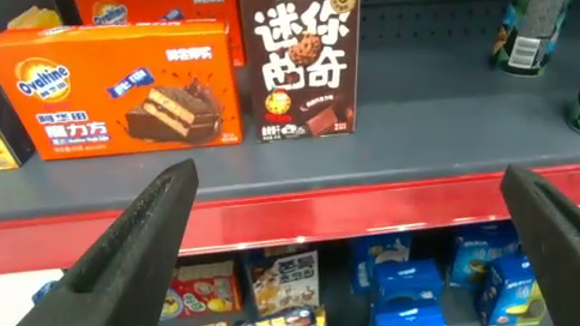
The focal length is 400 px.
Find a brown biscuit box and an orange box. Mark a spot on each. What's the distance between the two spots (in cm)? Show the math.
Brown biscuit box: pixel (298, 8), depth ≈ 29.6 cm
Orange box: pixel (120, 89), depth ≈ 30.9 cm
Gap across the image ≈ 15.0 cm
Depth gap = 30.9 - 29.6 = 1.3 cm
Total distance = sqrt(gap across the image^2 + depth gap^2) = sqrt(15.0^2 + 1.3^2) = 15.1 cm
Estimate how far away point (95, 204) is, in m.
0.30
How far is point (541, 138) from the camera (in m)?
0.37
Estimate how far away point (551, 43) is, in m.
0.46
